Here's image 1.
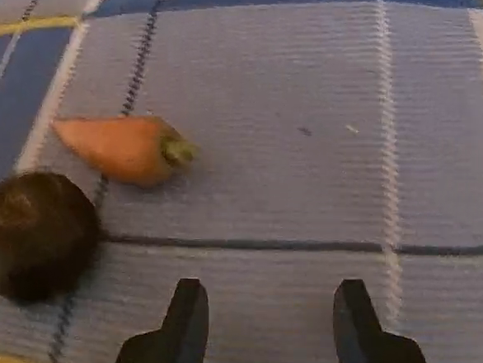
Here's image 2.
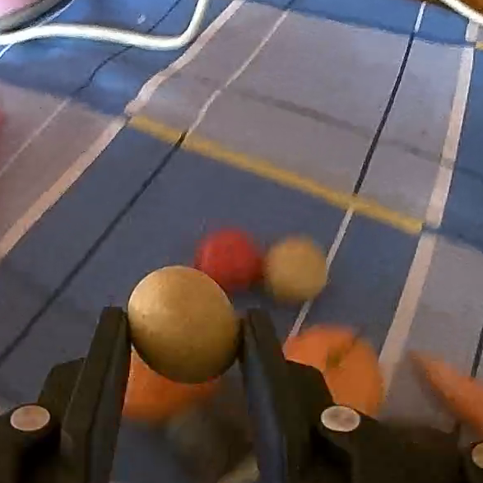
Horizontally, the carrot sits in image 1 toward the left.
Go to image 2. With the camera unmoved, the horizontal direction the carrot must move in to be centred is left.
